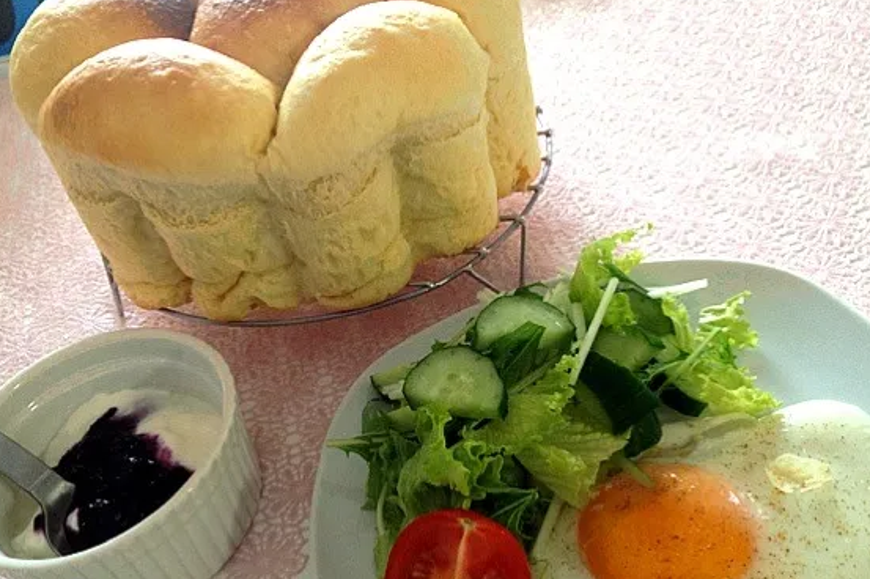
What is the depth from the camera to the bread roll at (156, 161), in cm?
33.8
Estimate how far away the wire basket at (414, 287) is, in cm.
41.7
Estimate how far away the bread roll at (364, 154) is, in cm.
34.9
